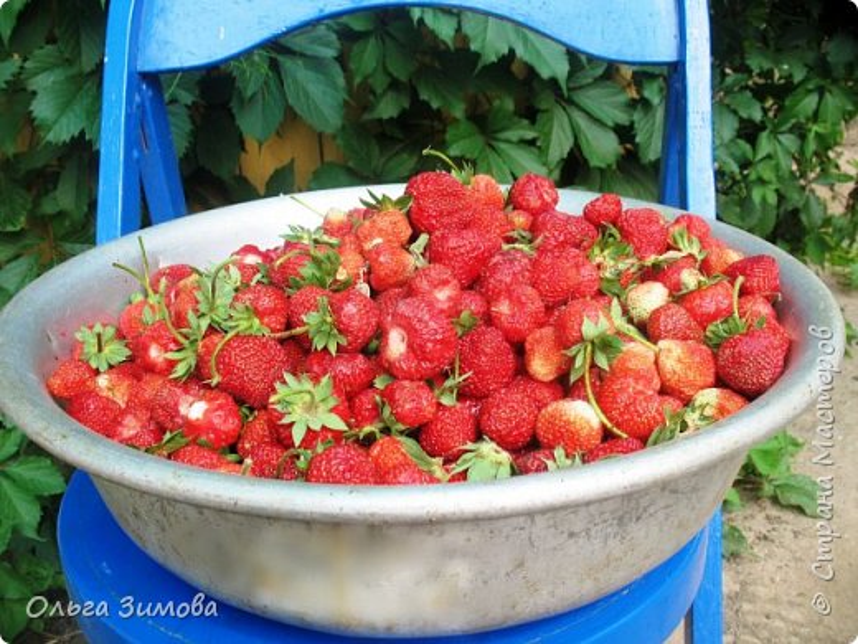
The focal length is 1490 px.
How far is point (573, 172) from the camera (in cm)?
135.6
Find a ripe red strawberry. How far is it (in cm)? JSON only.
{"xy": [251, 367], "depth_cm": 73.0}
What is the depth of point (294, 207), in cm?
93.8
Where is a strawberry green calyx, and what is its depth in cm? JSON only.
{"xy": [307, 405], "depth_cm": 70.7}
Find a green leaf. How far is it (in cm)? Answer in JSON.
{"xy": [314, 89], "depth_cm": 117.0}
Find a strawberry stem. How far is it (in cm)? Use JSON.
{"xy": [593, 397], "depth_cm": 71.4}
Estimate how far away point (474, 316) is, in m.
0.75
